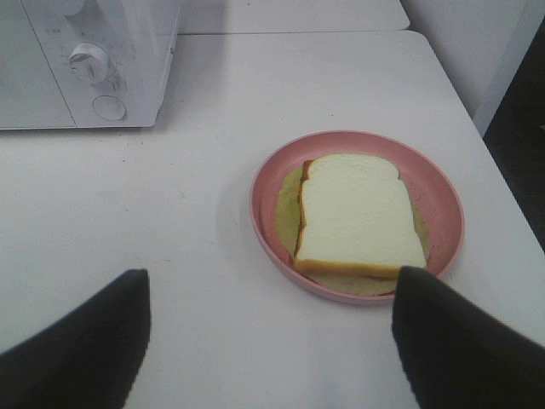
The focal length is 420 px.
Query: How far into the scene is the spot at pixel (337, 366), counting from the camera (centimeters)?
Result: 34.3 cm
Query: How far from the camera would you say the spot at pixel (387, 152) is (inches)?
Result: 18.9 in
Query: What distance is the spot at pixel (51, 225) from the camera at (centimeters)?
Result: 44.0 cm
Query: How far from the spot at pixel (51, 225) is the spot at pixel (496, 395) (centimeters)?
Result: 45.3 cm
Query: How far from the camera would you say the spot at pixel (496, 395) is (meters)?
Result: 0.073 m
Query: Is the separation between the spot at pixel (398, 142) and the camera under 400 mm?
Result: no
